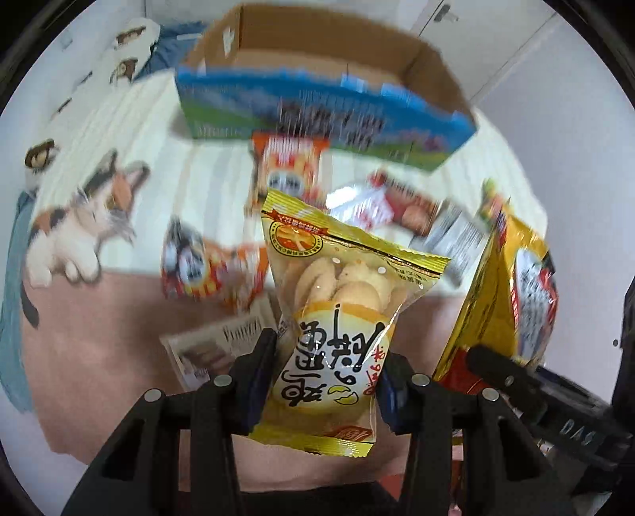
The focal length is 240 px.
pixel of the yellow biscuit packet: (x=337, y=310)
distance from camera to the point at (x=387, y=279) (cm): 9.7
